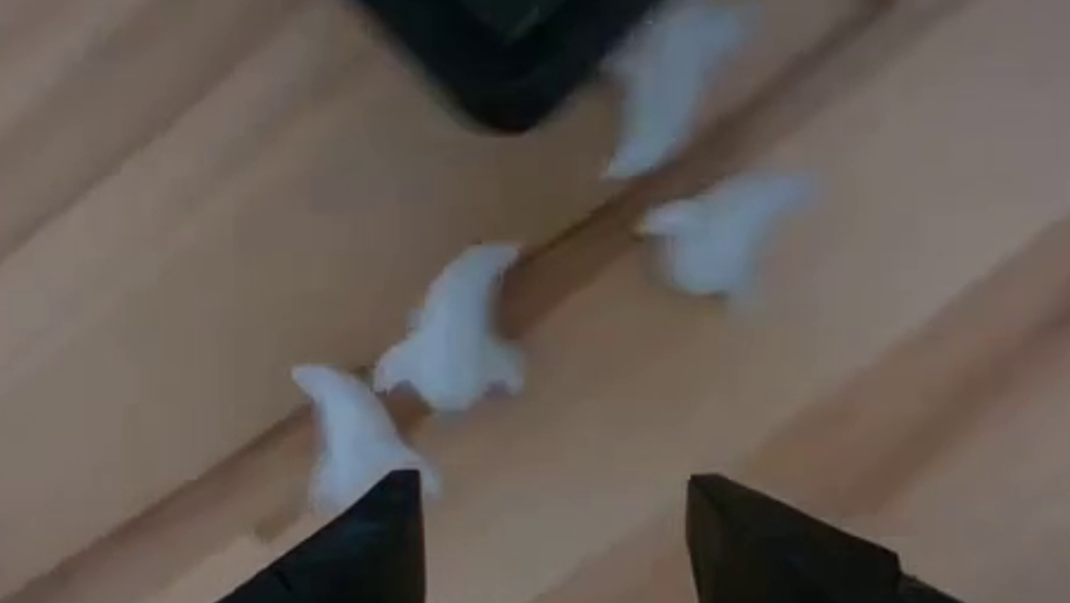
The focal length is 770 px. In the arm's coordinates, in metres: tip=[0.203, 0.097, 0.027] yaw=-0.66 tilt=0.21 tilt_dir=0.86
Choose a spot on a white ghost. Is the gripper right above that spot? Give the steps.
White ghost: pixel (449, 359)
Where the gripper would land: (556, 453)
Error right in the picture ≈ -0.020 m
Error up in the picture ≈ 0.019 m
Picture right, in the arm's axes = (cos(yaw), sin(yaw)) = (cos(-0.66), sin(-0.66)) = (0.790, -0.613)
Picture up, in the arm's axes = (-sin(yaw), cos(yaw)) = (0.613, 0.790)
Move = error right * picture right + error up * picture up = -0.020 * (0.790, -0.613) + 0.019 * (0.613, 0.790) = (-0.004, 0.027) m
Target = tip + move = (0.203, 0.097) + (-0.004, 0.027) = (0.199, 0.124) m
Length of the move = sqrt((-0.004)^2 + 0.027^2) = 0.027 m
Lined up (within 0.02 m)? 0.027 >= 0.02, so no
